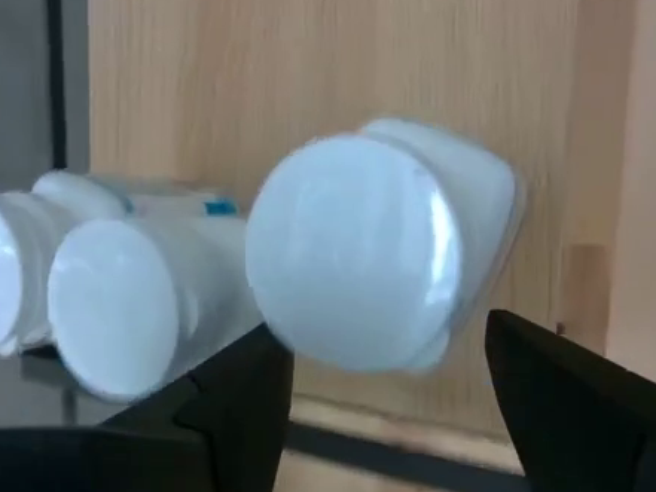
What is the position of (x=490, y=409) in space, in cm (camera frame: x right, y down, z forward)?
(5.0, 5.0, 14.6)

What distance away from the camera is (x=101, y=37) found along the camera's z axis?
210 millimetres

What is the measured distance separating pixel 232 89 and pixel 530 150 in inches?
4.27

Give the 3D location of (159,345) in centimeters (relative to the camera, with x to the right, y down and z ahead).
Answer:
(-3.7, 2.2, 10.8)

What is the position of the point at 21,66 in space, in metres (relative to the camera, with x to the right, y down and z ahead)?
(-1.020, -0.599, 1.633)

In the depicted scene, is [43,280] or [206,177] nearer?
[43,280]

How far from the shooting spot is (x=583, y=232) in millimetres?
262

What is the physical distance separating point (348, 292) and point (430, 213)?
0.064 feet

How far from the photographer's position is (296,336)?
3.42 inches

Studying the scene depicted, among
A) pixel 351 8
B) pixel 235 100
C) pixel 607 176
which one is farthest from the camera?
pixel 607 176

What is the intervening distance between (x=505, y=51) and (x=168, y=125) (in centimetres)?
13.0

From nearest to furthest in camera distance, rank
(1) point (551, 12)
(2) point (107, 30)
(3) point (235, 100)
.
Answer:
(1) point (551, 12) < (3) point (235, 100) < (2) point (107, 30)

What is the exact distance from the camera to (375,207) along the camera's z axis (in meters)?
0.081

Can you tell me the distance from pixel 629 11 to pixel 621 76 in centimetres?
3.3

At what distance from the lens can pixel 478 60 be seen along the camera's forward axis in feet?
0.459

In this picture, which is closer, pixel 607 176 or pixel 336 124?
pixel 336 124

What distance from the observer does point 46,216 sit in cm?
12.6

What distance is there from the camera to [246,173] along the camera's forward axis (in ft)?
0.589

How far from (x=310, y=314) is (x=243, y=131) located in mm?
111

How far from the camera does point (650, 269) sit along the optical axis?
249mm

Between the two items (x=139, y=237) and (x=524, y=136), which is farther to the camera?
(x=524, y=136)

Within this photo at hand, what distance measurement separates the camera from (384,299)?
0.265 feet

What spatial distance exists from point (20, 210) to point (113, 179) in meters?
0.037
